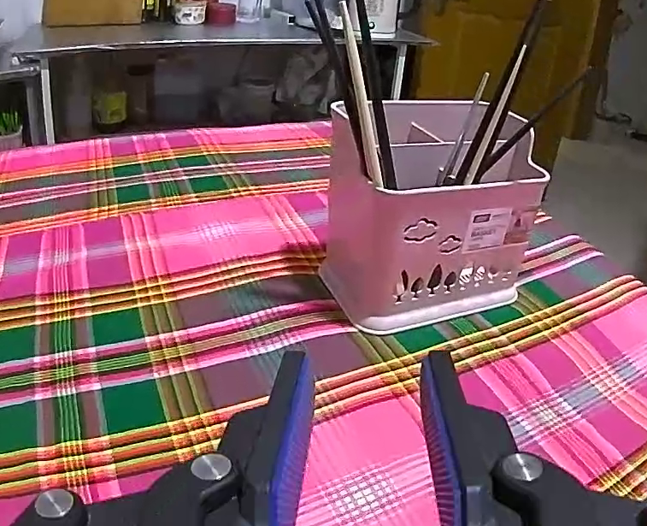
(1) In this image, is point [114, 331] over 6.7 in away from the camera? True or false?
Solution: true
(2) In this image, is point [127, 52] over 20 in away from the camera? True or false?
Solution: true
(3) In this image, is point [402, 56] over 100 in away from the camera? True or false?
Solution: false
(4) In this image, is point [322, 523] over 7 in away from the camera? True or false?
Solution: true
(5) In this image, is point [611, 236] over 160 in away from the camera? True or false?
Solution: false
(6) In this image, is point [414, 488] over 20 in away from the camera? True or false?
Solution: false
